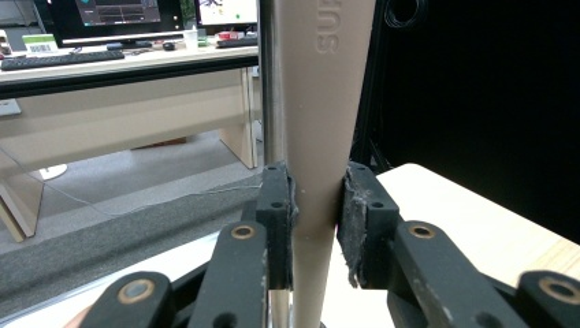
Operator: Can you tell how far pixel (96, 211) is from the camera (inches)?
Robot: Roughly 63.9 in
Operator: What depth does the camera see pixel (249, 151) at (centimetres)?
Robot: Roughly 196.3 cm
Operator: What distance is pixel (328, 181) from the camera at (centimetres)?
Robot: Roughly 8.9 cm
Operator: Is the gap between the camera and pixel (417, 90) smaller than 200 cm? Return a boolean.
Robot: True
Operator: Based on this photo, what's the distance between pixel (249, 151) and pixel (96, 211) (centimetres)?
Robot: Roughly 93.5 cm
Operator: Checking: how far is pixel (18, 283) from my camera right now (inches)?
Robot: Roughly 48.0 in
